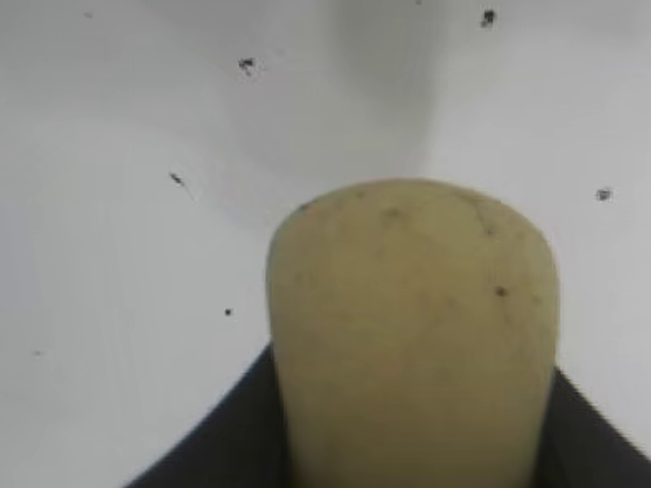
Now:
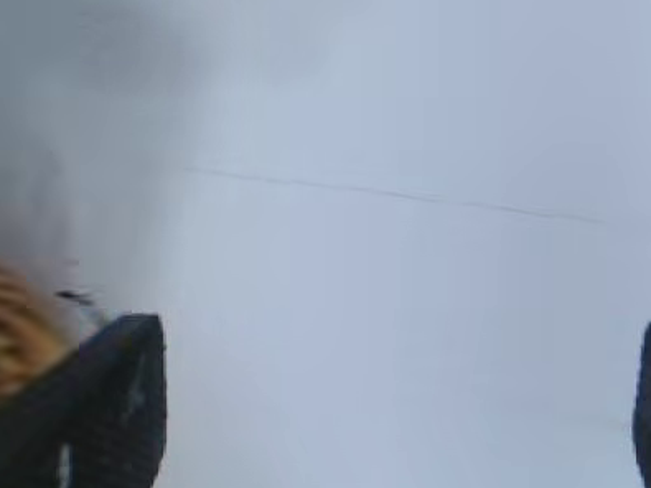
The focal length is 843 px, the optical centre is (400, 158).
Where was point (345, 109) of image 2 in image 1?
out of view
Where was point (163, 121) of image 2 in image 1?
out of view
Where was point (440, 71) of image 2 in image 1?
out of view
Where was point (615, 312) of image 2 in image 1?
out of view
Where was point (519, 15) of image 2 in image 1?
out of view
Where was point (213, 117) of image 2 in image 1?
out of view
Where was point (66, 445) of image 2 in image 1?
on the gripper
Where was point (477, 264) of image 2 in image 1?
out of view
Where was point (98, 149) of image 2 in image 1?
out of view
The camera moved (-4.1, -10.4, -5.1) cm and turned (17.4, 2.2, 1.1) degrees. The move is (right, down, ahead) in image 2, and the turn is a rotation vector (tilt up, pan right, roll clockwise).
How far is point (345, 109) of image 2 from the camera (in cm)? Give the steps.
In image 1: out of view, so can't triangulate
Depth by eye ≈ 31.8 cm
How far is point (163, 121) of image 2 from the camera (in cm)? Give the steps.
In image 1: out of view, so can't triangulate
Depth by eye ≈ 31.6 cm
